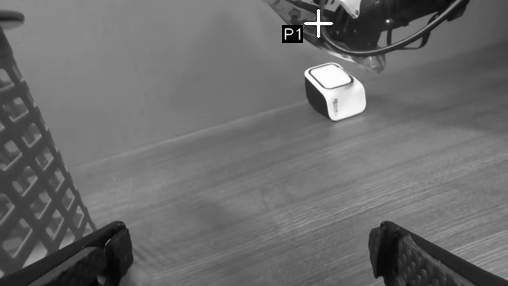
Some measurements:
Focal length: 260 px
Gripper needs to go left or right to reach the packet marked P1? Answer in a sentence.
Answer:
To line up with the packet marked P1, the gripper must shift right.
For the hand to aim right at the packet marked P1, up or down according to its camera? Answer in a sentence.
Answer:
Seen from the hand camera, aiming at the packet marked P1 calls for a shift up.
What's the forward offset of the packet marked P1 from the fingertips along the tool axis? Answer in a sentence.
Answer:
The fingertips would draw level with the packet marked P1 after a forward move of 35.3 centimetres.
